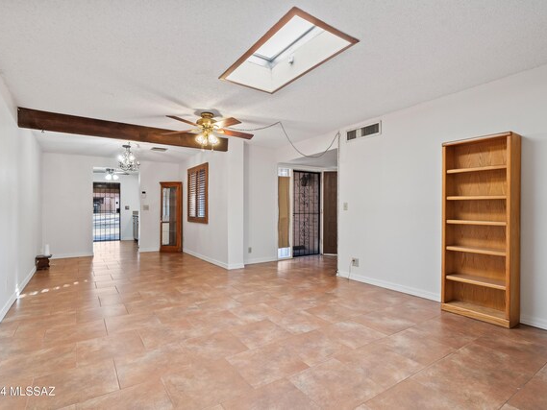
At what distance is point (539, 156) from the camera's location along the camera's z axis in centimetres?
296

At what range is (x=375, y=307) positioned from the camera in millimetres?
3587

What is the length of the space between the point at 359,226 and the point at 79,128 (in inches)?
181

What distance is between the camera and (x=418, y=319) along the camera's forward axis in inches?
126

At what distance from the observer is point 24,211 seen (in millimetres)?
4716

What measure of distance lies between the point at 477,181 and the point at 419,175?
0.70 meters

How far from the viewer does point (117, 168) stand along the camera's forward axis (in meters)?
8.31

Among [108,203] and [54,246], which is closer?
[54,246]

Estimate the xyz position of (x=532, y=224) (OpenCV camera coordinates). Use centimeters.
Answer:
(264, 20, 301)

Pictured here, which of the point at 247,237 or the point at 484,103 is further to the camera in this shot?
the point at 247,237

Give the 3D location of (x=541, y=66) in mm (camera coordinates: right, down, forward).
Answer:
(2659, -1371, 2923)

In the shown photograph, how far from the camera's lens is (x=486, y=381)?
2.05 metres

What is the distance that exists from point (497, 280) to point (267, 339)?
2.56 metres

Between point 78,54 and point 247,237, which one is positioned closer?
point 78,54

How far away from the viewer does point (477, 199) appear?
3.27m

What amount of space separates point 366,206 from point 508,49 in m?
2.61

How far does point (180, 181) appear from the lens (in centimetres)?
861

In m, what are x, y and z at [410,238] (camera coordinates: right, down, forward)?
(1.89, 0.47, 4.11)

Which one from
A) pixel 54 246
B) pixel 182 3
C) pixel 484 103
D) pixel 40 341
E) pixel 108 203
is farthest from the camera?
pixel 108 203

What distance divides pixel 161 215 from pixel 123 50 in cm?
648

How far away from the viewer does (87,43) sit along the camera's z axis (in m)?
2.56

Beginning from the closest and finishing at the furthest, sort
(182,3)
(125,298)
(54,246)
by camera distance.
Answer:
(182,3)
(125,298)
(54,246)

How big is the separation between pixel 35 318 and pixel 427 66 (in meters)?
4.89
